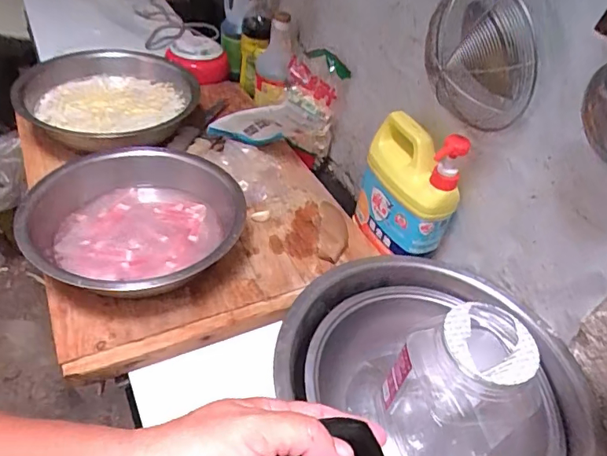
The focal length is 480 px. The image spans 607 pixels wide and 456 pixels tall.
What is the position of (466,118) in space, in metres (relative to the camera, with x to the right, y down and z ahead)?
(0.188, -0.126, 0.553)

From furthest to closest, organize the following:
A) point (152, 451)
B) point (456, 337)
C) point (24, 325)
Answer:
1. point (24, 325)
2. point (456, 337)
3. point (152, 451)

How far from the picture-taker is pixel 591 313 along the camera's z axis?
19.44 inches

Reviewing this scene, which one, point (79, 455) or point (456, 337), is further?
point (456, 337)

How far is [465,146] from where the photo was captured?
55.1 cm

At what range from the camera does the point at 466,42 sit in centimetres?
48.7

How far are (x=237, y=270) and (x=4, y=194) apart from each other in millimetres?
963

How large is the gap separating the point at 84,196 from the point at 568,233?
0.588 meters

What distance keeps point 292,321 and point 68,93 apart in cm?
61.3

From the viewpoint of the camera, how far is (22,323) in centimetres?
145.9

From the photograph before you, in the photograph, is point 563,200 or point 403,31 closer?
point 563,200

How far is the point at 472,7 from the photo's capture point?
50.5 centimetres

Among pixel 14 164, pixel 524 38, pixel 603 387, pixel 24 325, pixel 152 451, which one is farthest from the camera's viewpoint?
pixel 24 325

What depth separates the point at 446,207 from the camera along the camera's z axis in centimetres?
60.2

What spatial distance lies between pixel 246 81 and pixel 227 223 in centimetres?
45.4

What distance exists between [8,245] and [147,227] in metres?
1.239

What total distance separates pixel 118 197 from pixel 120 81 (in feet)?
0.991

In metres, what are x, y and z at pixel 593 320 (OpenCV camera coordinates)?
(0.300, 0.096, 0.497)

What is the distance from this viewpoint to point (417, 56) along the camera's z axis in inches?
26.25

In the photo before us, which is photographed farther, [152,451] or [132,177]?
[132,177]

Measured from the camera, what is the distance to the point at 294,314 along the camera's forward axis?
0.513 metres

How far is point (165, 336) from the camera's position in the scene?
547mm

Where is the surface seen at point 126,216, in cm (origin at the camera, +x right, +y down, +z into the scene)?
(-23.2, -1.5, 63.0)
